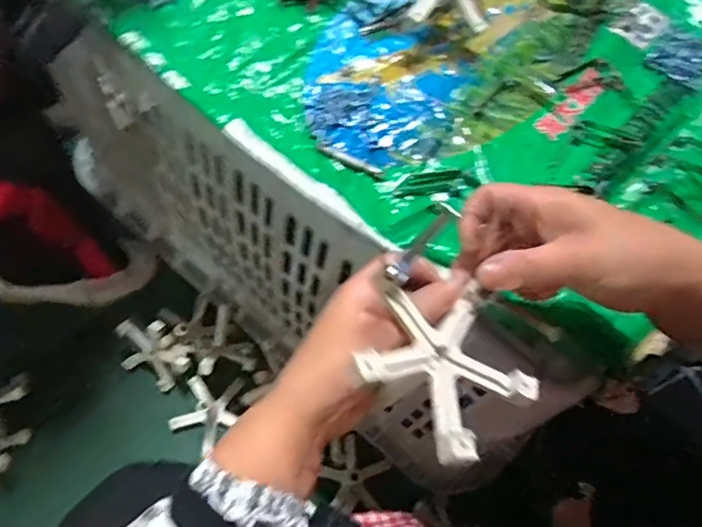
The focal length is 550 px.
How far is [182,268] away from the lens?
0.824m

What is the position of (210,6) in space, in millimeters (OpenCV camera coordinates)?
(-133, -244, 519)

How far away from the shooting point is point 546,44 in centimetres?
52.4

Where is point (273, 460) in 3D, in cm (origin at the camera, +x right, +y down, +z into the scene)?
(-4.1, 10.3, 28.8)

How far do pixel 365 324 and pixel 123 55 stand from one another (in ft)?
1.174

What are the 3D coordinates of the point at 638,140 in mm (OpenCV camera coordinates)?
(245, -105, 466)

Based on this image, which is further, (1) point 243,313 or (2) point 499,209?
(1) point 243,313

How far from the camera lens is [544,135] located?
0.487 metres

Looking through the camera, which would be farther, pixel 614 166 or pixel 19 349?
pixel 19 349

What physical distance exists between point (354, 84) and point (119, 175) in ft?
1.468

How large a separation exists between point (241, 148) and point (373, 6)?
209 mm

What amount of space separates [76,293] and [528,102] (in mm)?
649

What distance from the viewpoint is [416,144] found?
0.470m

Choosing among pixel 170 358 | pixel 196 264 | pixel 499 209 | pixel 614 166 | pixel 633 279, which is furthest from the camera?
pixel 196 264

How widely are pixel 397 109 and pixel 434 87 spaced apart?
1.75 inches

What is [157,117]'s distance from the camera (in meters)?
0.529

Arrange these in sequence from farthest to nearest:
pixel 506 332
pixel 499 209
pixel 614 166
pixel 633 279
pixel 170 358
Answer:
pixel 170 358 → pixel 614 166 → pixel 506 332 → pixel 499 209 → pixel 633 279

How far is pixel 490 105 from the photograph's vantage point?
0.494m

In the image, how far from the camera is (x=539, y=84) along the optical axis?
50.4 cm

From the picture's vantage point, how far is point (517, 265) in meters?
0.304

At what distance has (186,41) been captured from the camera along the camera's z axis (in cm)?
49.7

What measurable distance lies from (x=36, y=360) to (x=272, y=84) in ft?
1.787
